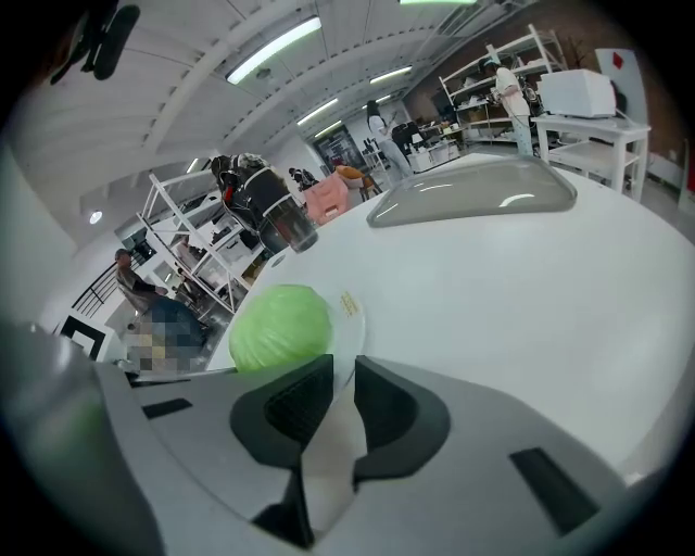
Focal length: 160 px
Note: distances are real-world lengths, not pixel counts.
Any idea how far pixel 453,327 is from pixel 228,264? No need to be exact.
About 78 inches apart.
Tell me: pixel 493,329 or pixel 453,317, which is nearer the camera?
It looks like pixel 493,329 is nearer.
Farther one, pixel 358,181 or pixel 453,327?
The more distant is pixel 358,181.
Pixel 216,213: how much farther than pixel 228,264? No need to be exact.
Around 14 inches, I think.
Depth estimate for pixel 315,239, please. No need to be exact.
The camera is 17 inches from pixel 315,239.
How distant is pixel 315,239 from pixel 453,317? No need to be exact.
I get 15 inches.
